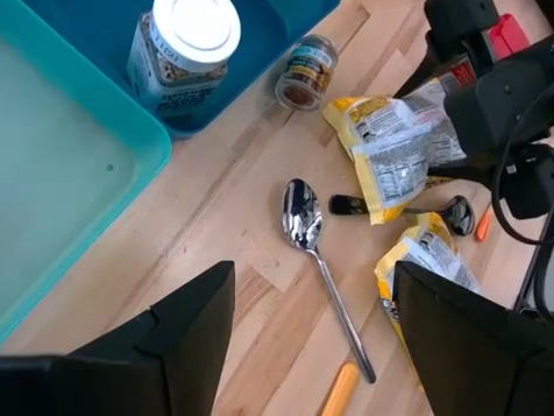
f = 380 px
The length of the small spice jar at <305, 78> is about 6.2 centimeters.
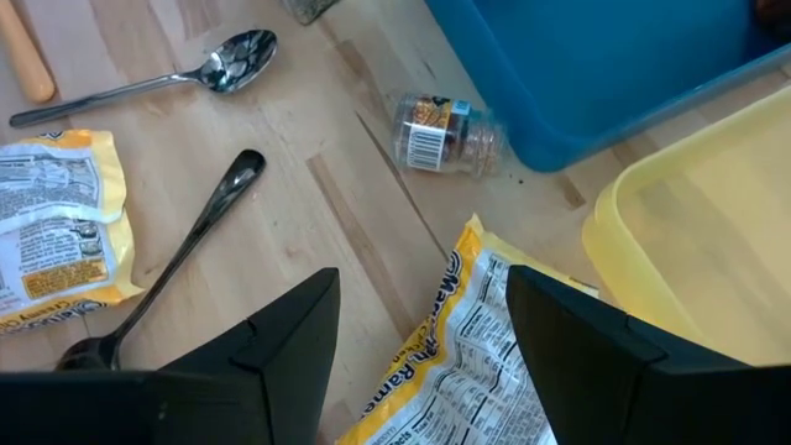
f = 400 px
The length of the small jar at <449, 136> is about 5.9 centimeters.
